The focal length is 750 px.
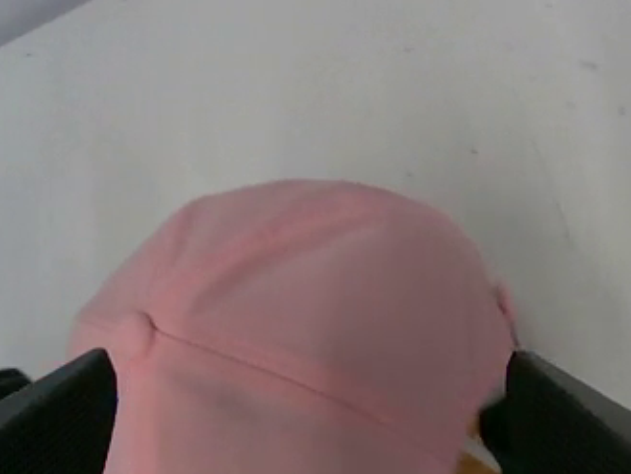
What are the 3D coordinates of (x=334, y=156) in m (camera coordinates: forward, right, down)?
(0.517, 0.013, -0.055)

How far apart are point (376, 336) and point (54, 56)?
1.806ft

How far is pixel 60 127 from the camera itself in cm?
65.2

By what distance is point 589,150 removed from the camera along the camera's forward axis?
1.440 feet

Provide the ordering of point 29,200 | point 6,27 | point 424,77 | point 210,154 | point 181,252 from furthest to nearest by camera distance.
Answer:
point 6,27
point 29,200
point 210,154
point 424,77
point 181,252

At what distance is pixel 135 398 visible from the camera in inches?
9.14

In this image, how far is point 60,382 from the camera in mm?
121

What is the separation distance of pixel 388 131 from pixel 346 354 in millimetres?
299

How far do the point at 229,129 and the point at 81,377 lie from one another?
45.2 centimetres

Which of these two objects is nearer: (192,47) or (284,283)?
(284,283)

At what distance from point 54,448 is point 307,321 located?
12.5cm

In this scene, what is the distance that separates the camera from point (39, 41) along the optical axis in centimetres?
69.9

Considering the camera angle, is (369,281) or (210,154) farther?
(210,154)

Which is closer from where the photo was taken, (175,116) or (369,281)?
(369,281)

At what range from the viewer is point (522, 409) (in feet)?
0.450

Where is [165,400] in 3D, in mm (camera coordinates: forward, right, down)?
(227, -46, 50)

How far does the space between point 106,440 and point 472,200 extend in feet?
1.161

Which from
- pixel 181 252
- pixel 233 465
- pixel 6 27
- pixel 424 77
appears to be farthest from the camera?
pixel 6 27

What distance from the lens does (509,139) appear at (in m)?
0.464

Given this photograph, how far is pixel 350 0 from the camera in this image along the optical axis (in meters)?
0.550

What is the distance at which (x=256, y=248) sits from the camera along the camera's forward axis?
25.4cm

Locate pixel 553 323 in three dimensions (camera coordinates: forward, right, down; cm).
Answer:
(41.9, 13.4, 4.9)

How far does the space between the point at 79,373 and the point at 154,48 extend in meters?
0.538
